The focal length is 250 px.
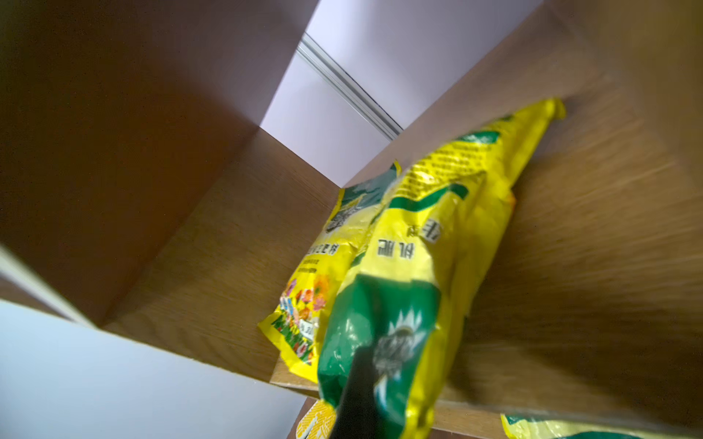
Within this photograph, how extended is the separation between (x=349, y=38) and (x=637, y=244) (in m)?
0.507

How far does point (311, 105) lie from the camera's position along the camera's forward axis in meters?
0.558

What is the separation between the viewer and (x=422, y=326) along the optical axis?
0.077 m

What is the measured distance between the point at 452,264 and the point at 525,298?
33mm

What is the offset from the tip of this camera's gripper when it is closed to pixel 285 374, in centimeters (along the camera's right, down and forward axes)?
(-5.9, 7.0, 11.1)

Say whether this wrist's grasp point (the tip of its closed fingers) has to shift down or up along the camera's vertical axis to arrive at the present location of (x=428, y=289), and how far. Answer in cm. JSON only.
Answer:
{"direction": "up", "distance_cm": 2.9}

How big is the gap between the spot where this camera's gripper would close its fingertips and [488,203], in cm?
7.7

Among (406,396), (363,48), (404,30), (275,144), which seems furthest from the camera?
(363,48)

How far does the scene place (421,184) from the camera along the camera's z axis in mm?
108

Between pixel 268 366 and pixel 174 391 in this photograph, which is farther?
pixel 174 391

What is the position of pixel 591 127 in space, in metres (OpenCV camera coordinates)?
(0.095, -0.034, 0.099)

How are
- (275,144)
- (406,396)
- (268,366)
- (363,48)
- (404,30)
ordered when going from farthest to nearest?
(363,48)
(404,30)
(275,144)
(268,366)
(406,396)

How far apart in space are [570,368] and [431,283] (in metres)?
0.047

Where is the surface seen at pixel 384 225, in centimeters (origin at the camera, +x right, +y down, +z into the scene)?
(1.2, 0.2, 10.4)

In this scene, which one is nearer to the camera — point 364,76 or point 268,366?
point 268,366

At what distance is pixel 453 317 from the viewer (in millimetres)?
82

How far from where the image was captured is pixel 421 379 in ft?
0.229

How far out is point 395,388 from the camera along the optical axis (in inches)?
2.76

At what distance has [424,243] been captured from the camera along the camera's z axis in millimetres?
89

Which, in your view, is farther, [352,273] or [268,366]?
[268,366]

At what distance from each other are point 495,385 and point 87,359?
0.634 m

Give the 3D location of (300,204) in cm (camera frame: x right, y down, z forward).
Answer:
(-7.1, -1.8, 32.1)

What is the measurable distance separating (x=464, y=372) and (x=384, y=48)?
0.473 metres

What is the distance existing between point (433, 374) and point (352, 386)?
0.079 feet

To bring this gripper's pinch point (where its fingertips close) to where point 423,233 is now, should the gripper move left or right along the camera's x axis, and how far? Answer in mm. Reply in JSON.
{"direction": "right", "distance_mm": 25}

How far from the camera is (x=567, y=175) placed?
0.098 meters

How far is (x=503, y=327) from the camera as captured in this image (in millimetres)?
94
